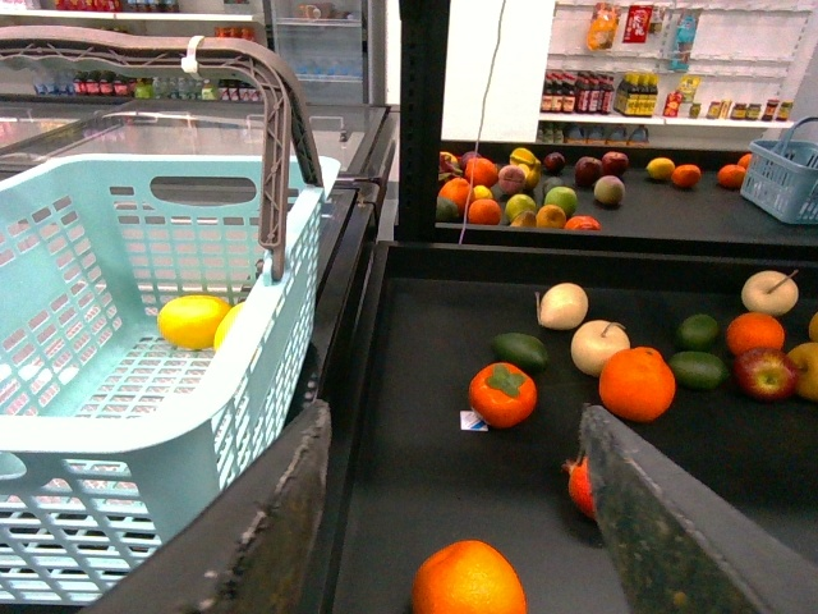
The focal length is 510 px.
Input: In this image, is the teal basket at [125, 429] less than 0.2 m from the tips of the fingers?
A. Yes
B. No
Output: A. Yes
